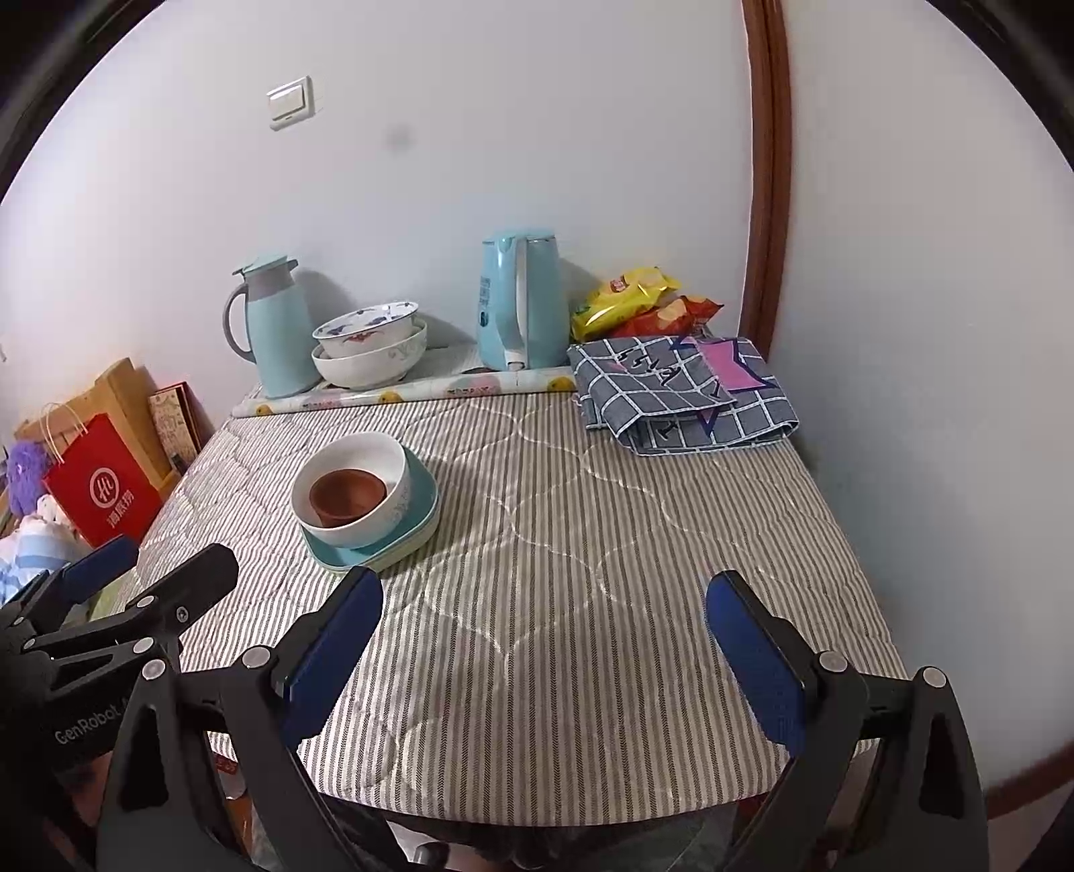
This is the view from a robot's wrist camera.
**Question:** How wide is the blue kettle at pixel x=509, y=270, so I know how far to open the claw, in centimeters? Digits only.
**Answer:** 12.5

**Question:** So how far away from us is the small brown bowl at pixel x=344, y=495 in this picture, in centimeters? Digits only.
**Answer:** 34.9

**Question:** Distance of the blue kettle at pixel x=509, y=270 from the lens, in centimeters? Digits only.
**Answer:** 47.1

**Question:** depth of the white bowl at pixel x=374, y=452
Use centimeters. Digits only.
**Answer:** 38.4

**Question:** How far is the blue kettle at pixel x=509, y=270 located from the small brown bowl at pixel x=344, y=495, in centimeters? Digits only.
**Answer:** 32.4

